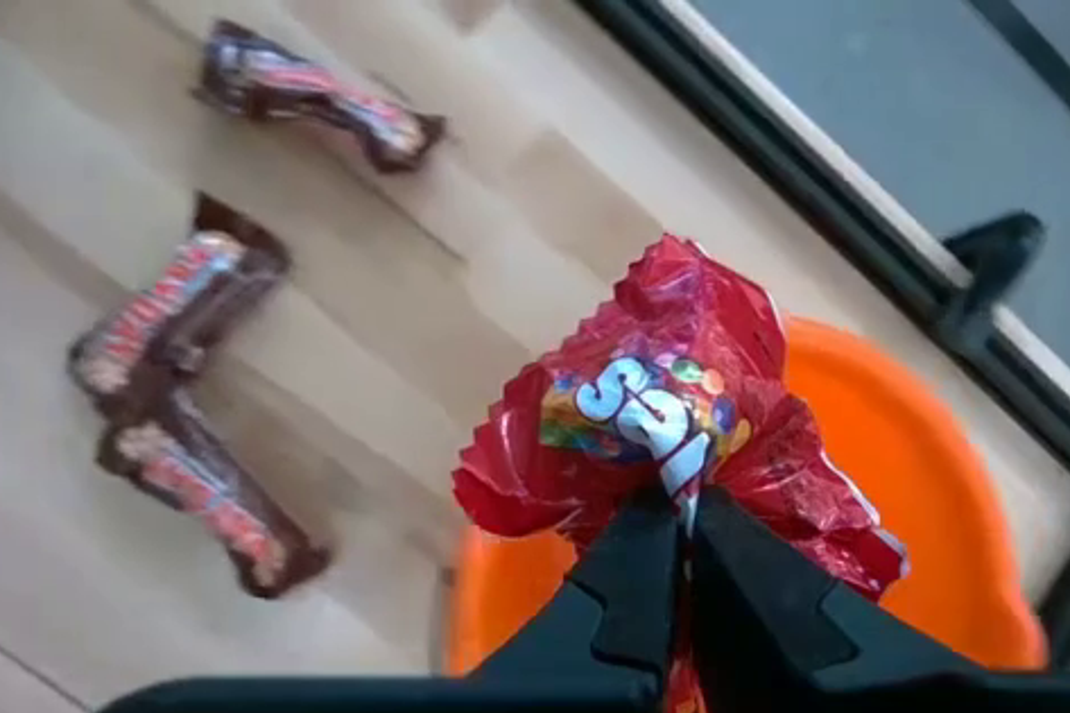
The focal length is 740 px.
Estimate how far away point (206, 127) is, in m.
0.306
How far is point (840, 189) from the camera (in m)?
0.352
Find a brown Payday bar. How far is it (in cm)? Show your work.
Location: (261, 82)
Opposite edges: (203, 54), (423, 155)
Size in the image = √((423 - 203)² + (155 - 54)²) = 242 px
True size ≈ 9.6 cm
Depth = focal length × true size / size in the image = 740 × 9.6 / 242 = 29.4 cm
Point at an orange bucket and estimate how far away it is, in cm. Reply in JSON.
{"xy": [894, 440], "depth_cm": 23.1}
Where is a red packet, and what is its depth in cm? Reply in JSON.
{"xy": [654, 404], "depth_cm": 10.0}
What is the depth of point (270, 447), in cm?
30.3
